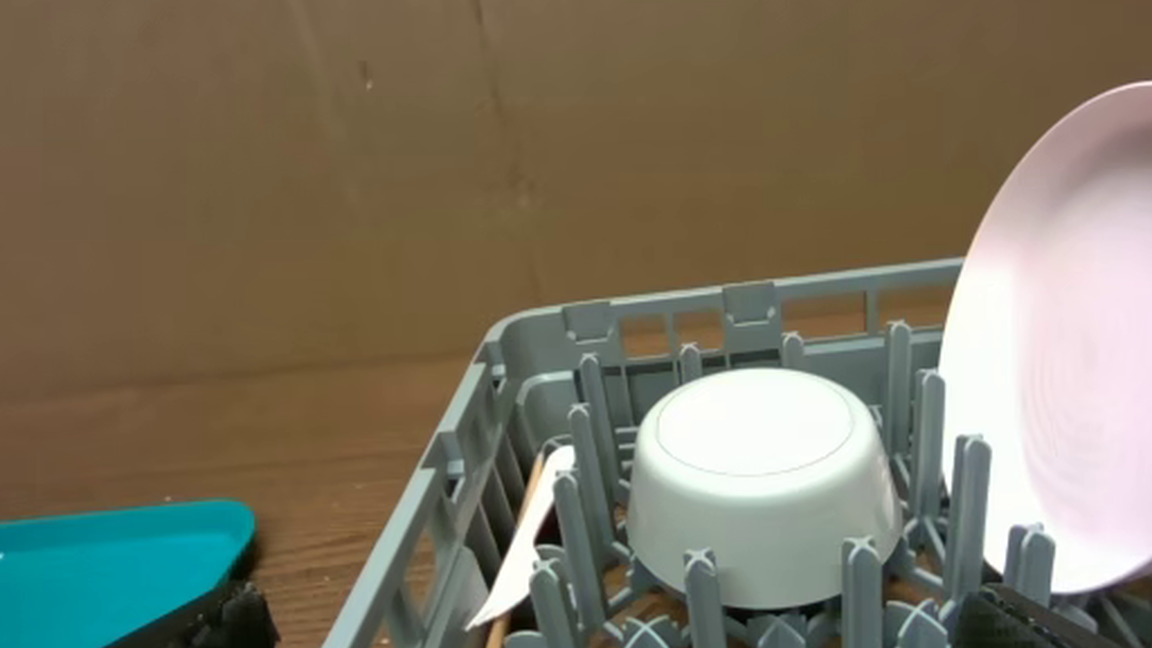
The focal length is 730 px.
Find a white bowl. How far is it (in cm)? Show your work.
Position in the image: (761, 462)
Opposite edges: (633, 489), (892, 489)
Size in the image = 892 - 633 = 259 px
True size: about 10.1 cm
Depth = focal length * true size / size in the image = 730 * 10.1 / 259 = 28.5 cm
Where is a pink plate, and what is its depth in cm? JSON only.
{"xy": [1130, 331], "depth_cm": 26.0}
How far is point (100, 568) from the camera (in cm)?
44.3
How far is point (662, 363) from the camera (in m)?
0.441
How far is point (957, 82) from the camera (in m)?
0.522
